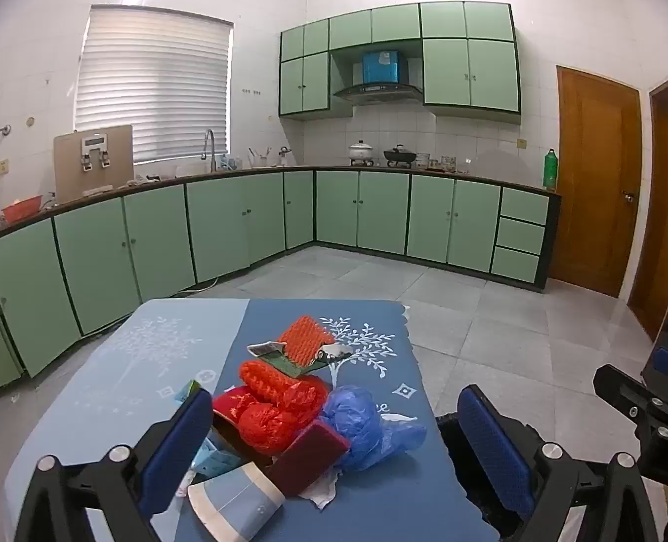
Does the surface at x=89, y=368 appear closer to the camera than the surface at x=430, y=205 in this picture? Return JSON.
=> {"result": true}
At what distance from the camera does the surface at x=325, y=314 appear? [inches] Return JSON.
=> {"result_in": 23.0}
For the surface at x=432, y=174 and the surface at x=452, y=376, how much farther from the camera is the first? [inches] Return JSON.
=> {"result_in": 40.7}
Judging by depth only, is the surface at x=209, y=438 nearer to the viewer than the surface at x=561, y=322? Return JSON.
=> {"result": true}
I'm wondering how far the surface at x=325, y=314 is from the surface at x=432, y=174. [inches] Return JSON.
=> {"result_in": 76.1}
how far the surface at x=561, y=322 from the surface at x=452, y=376
[inches] Return JSON.
=> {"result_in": 40.4}
Distance between the surface at x=89, y=368 and the surface at x=430, y=205 please
[inches] Return JSON.
=> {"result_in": 90.2}
